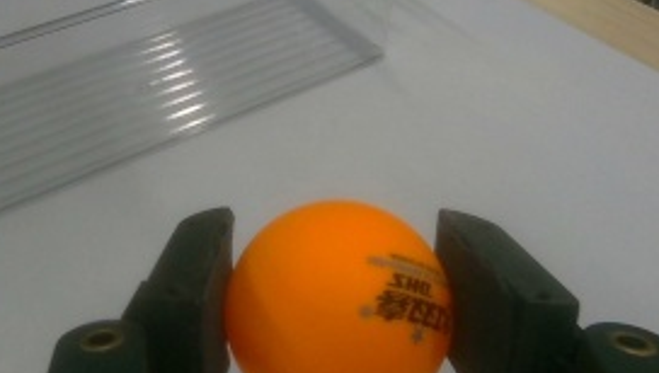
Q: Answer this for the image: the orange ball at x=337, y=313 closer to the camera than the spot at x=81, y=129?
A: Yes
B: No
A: A
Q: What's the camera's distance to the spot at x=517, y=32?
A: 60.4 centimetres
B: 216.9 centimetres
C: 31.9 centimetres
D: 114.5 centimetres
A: C
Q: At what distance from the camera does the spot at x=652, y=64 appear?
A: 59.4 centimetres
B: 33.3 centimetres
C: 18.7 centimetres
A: B
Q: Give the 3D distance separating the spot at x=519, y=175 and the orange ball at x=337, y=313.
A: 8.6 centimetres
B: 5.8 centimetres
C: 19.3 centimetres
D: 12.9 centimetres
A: C
